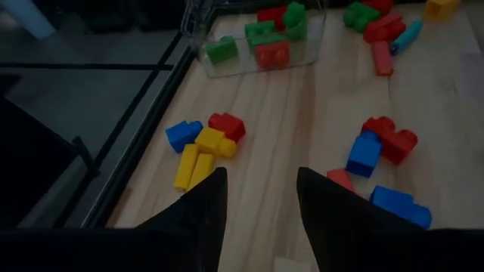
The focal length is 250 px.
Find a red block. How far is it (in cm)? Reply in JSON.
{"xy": [401, 140], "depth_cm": 30.7}
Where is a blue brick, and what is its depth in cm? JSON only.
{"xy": [367, 146], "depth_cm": 31.1}
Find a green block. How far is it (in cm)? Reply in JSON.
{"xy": [221, 50], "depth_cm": 50.0}
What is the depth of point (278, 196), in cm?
33.3
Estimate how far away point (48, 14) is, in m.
3.09
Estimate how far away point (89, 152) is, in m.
1.65
